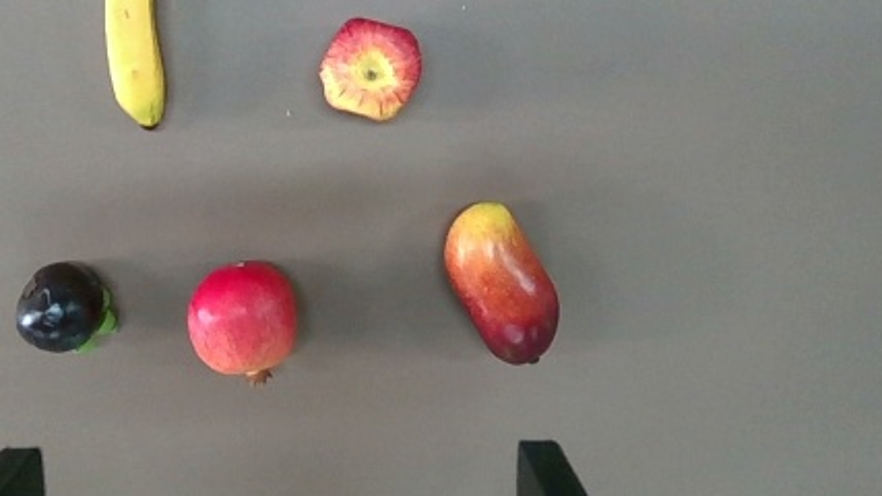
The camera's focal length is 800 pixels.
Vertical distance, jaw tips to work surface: 422mm
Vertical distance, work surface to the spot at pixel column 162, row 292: 0mm
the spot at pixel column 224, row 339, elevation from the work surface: 66mm
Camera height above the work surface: 570mm
